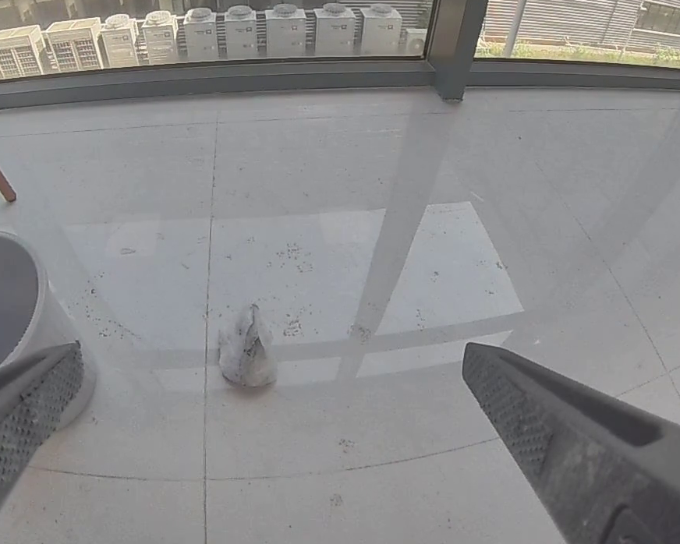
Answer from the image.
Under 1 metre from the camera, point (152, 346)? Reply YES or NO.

YES

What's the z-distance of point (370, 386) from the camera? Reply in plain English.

The distance between the lens and point (370, 386) is 0.629 metres.

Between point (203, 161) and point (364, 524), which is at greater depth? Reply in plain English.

In this photo, of point (203, 161) and point (364, 524), the more distant one is point (203, 161).

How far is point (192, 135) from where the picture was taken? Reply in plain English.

Judging by eye, point (192, 135) is 0.895 metres from the camera.

